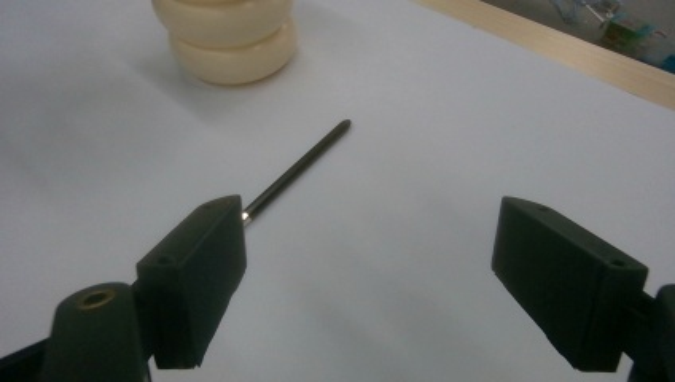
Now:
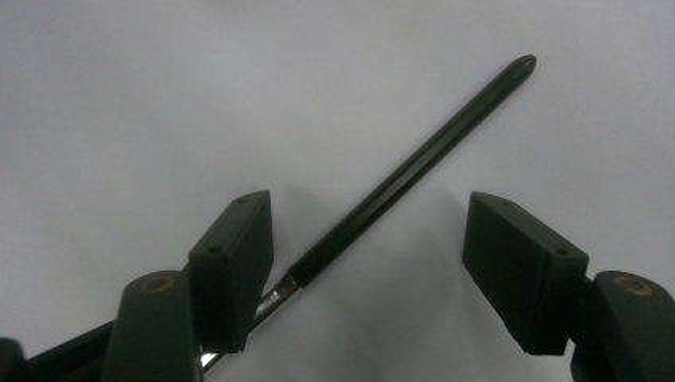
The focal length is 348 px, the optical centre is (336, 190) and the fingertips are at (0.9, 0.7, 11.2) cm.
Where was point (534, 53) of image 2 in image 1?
[350, 118]
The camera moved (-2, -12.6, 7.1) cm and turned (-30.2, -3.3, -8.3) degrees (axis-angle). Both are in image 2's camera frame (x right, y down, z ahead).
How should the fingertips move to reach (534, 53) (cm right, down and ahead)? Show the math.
Match in image 1: (350, 118)
Lens distortion: small
Corrected for the turn = (350, 118) rotated by (30.2, 3.3, 8.3) degrees = (408, -117)
Parallax in y = -117 − 53 = -170 px
Pixels from centre = -117 − 190 = -307 px
Depth = (focal length × move down − pixels from centre × move ahead) ÷ parallax = (348 × (-12.6) − (-307) × 7.1) ÷ (-170) = (-4384.8 − (-2179.7)) ÷ (-170) = -2205.1 ÷ (-170) = 13.0 cm
Right of the camera = (x − centre x) × depth ÷ focal length = (534 − 336) × 13.0 ÷ 348 = 7.4 cm
Down from the camera = (y − centre y) × depth ÷ focal length = (53 − 190) × 13.0 ÷ 348 = -5.1 cm
Offset = (right, down, depth) − fingertips = (7.4, -5.1, 13.0) − (0.9, 0.7, 11.2) = (6.5, -5.8, 1.8) cm
Between the fingers? no
